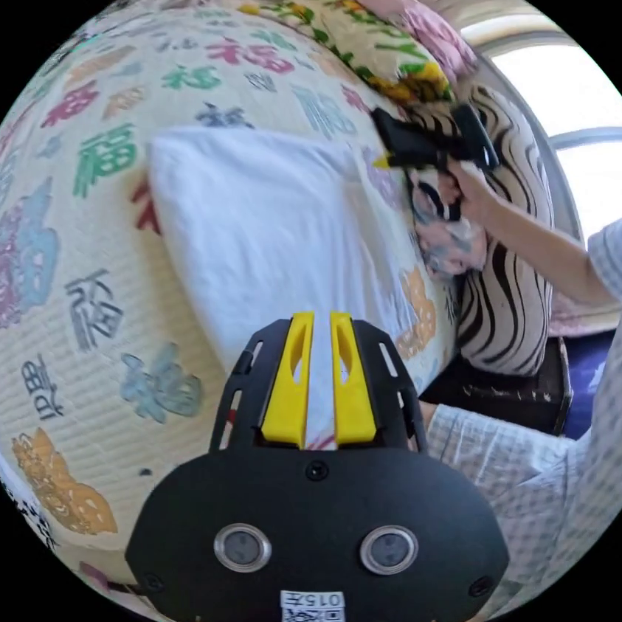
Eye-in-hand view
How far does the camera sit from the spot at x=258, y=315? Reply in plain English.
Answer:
Looks like 21.5 cm.
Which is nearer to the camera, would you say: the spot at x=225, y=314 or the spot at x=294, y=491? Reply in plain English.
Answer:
The spot at x=294, y=491 is closest.
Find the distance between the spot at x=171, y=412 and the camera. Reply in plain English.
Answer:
Maybe 16.4 cm.
